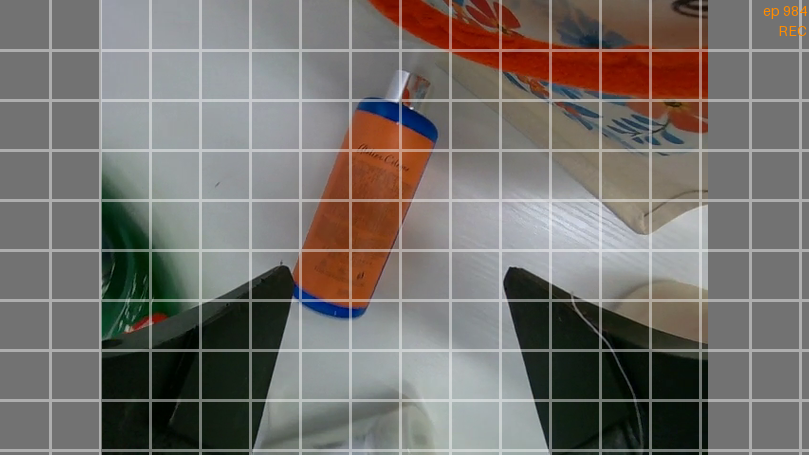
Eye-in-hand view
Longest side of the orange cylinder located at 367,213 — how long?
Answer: 15.7cm
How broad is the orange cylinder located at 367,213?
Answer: 5.4cm
